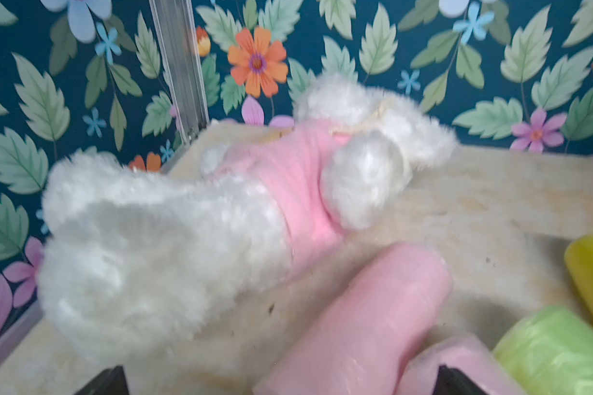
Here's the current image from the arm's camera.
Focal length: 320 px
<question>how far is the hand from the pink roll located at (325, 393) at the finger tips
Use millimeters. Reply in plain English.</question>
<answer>Right now, the pink roll located at (325, 393) is 69 millimeters from the gripper tips.</answer>
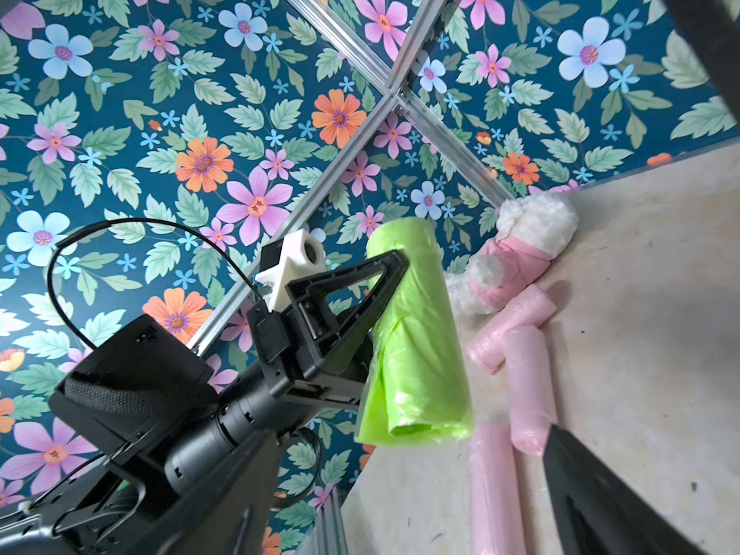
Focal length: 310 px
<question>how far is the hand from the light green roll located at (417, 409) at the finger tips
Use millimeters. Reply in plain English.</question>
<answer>Right now, the light green roll located at (417, 409) is 60 millimeters from the gripper tips.</answer>
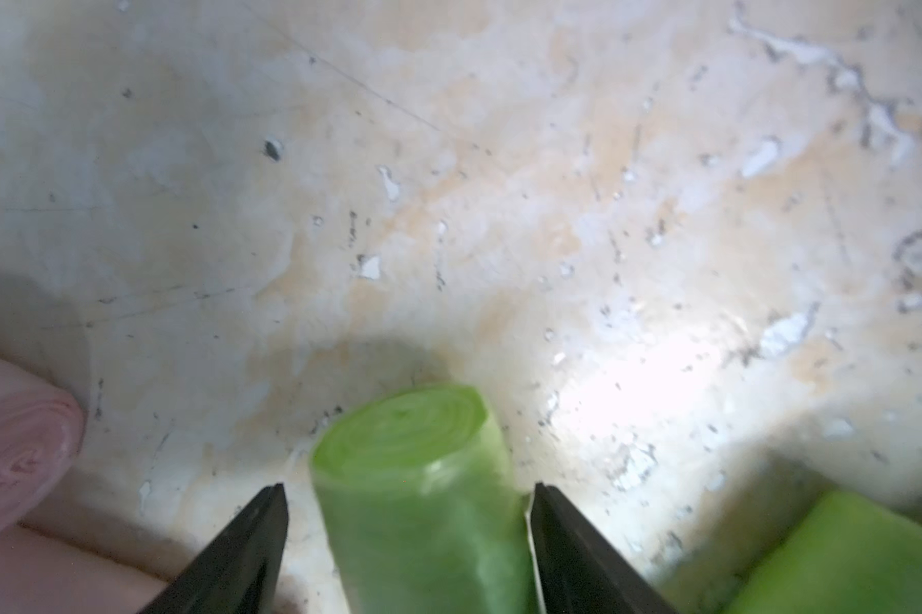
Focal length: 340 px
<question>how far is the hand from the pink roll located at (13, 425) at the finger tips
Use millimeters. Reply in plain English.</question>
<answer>Right now, the pink roll located at (13, 425) is 125 millimeters from the gripper tips.</answer>
